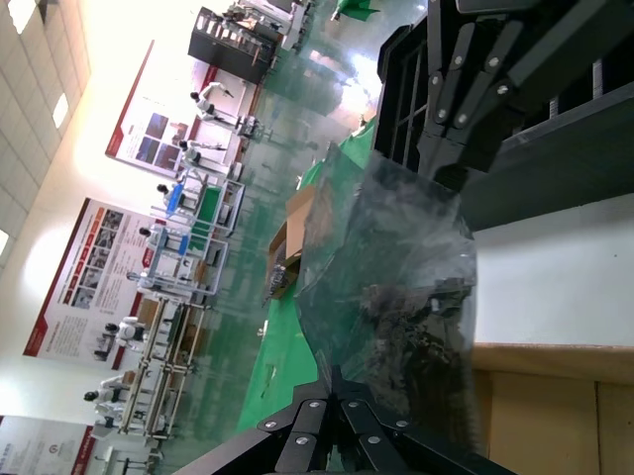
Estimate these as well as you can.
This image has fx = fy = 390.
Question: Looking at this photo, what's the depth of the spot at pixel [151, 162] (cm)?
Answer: 690.0

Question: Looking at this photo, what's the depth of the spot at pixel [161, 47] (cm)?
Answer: 708.3

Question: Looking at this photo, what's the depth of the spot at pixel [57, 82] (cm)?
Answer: 579.9

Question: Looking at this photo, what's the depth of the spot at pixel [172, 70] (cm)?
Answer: 709.9

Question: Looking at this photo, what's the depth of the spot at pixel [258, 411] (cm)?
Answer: 121.2

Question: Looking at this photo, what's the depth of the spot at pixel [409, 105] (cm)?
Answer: 62.5

